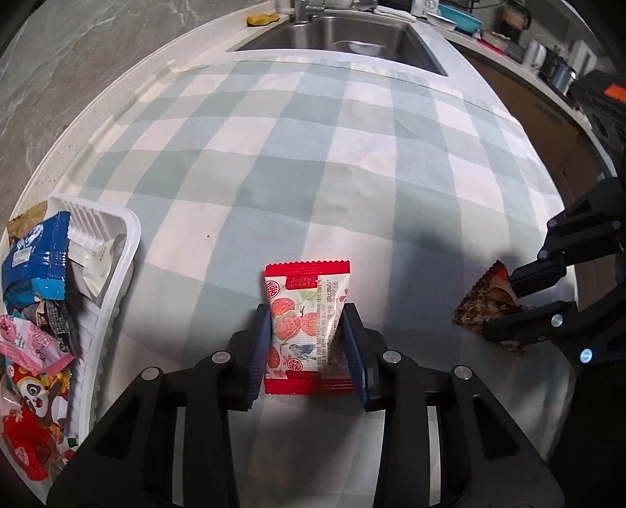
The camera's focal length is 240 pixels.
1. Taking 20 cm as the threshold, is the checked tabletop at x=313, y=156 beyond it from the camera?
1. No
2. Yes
1
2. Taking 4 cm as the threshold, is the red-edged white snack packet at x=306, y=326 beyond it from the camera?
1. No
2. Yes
2
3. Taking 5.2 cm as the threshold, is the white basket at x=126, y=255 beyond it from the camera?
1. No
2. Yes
2
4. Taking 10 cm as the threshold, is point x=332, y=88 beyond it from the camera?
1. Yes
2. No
1
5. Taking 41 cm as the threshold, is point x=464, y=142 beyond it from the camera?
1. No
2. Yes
1
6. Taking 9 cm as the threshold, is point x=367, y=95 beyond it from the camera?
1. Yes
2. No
1
